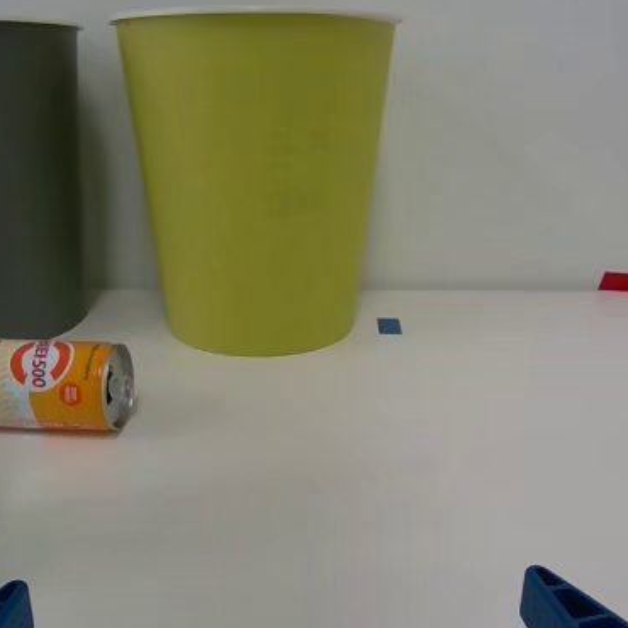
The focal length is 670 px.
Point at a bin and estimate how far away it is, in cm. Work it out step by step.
Pixel: (260, 180)
Opposite edges: (253, 11), (253, 357)
Size in the image = 357 − 11 = 346 px
True size ≈ 23.0 cm
Distance = focal length × true size / size in the image = 670 × 23.0 / 346 = 44.5 cm
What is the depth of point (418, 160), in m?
0.604
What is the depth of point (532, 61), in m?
0.562
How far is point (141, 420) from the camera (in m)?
0.419
